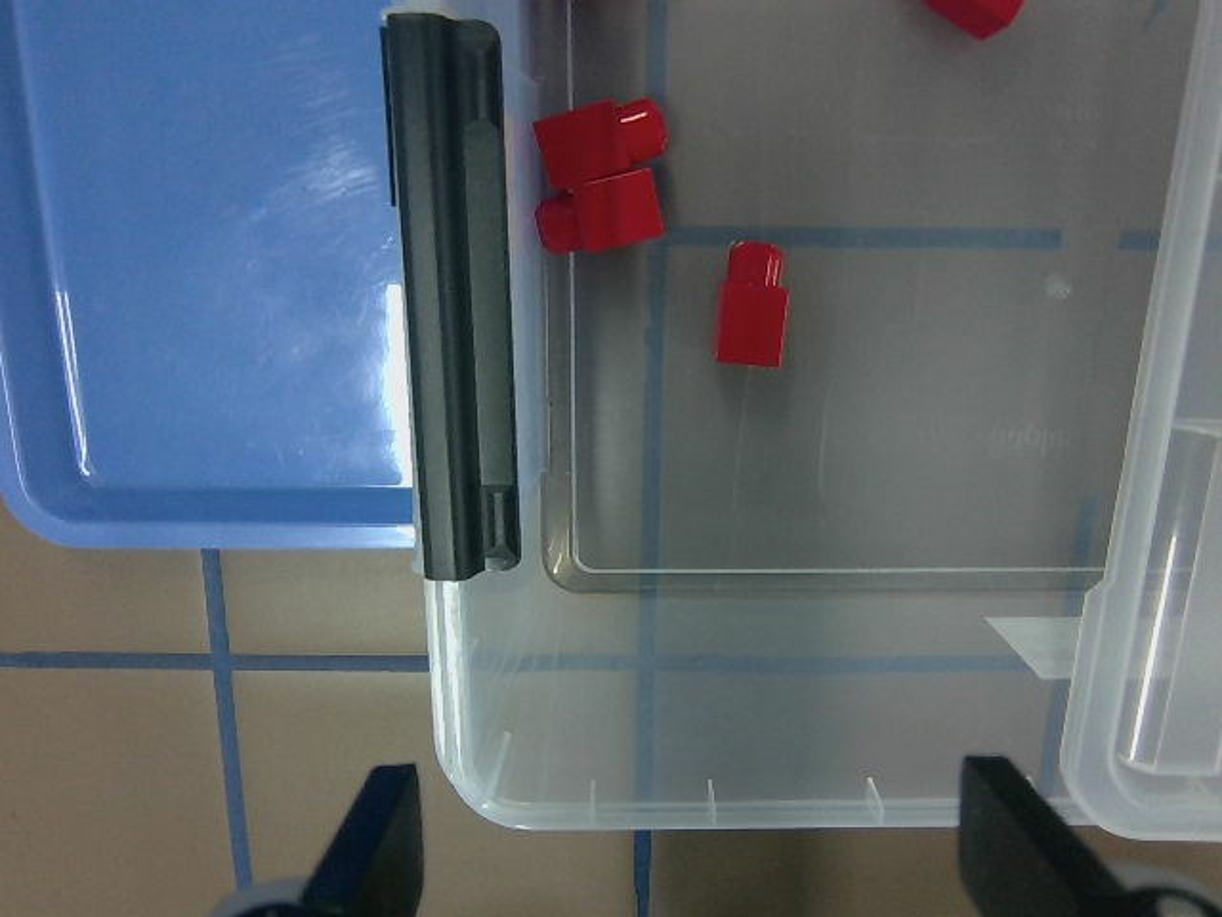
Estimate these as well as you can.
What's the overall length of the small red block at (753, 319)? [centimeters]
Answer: 5.7 centimeters
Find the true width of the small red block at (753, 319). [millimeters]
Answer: 32 millimeters
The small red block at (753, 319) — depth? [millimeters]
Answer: 419 millimeters
